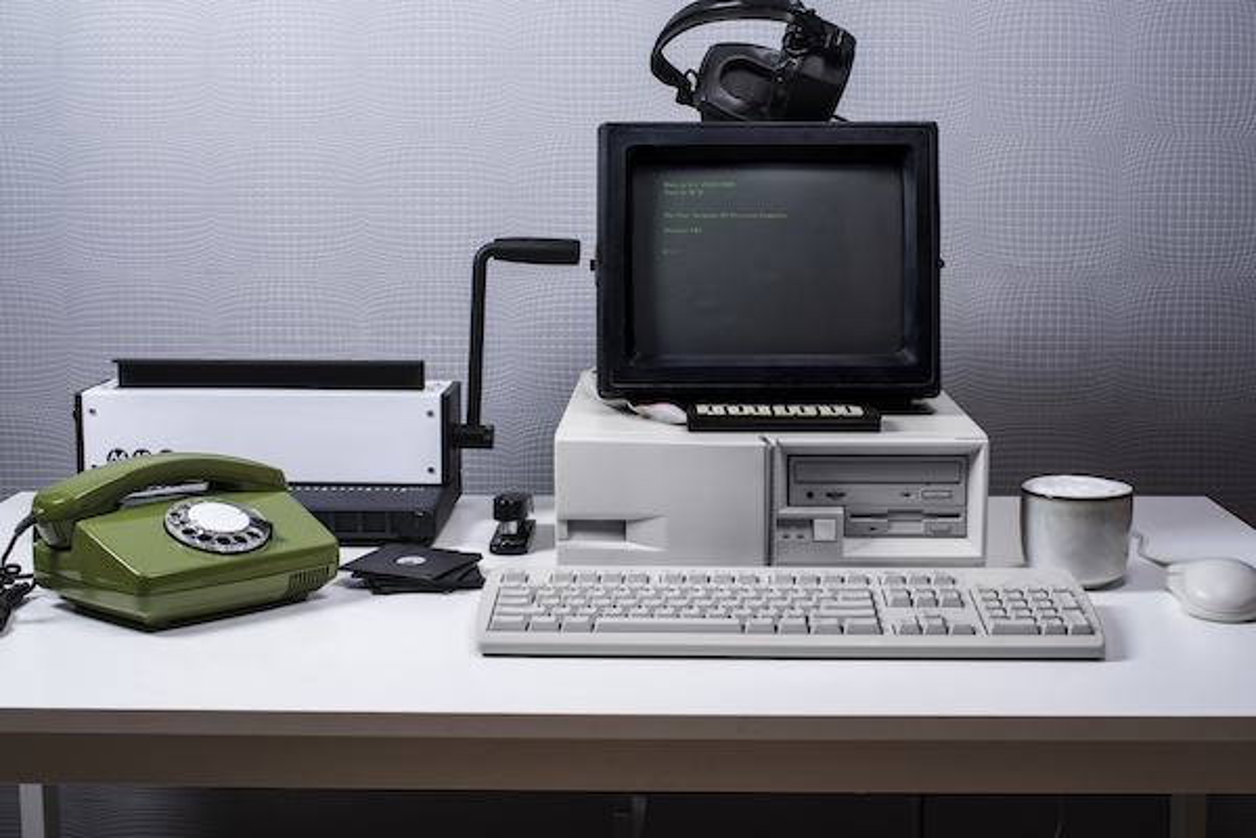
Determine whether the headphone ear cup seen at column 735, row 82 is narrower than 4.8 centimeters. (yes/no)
No
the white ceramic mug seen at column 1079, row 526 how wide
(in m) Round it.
Approximately 0.08 meters.
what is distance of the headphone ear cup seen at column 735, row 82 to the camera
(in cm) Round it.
Roughly 148 centimeters.
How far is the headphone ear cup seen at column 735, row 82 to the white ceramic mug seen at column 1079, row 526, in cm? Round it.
Around 50 centimeters, point to point.
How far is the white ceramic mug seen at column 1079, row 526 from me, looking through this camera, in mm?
Close to 1325 millimeters.
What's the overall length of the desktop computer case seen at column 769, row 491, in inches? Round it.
Around 14 inches long.
